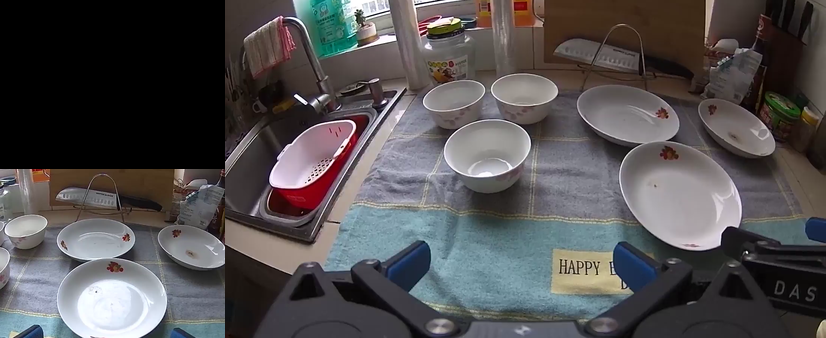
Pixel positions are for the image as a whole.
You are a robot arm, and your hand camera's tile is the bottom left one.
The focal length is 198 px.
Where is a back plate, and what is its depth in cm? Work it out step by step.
Position in the image: (96, 239)
Edge pixels: (57, 244), (133, 233)
Span in pixels = √((133 - 57)² + (244 - 233)²) = 77 px
Physical span ≈ 18.3 cm
Depth = focal length · physical span / span in pixels = 198 · 18.3 / 77 = 47.1 cm
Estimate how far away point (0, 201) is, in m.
0.507
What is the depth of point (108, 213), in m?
0.527
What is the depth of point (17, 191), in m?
0.570
